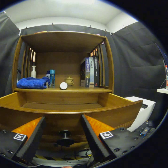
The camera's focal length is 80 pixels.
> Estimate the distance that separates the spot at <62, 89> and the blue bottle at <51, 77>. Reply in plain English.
Close to 25.6 centimetres.
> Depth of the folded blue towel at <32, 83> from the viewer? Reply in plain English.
It's roughly 32.9 centimetres from the lens.
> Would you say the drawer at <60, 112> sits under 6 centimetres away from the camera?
no
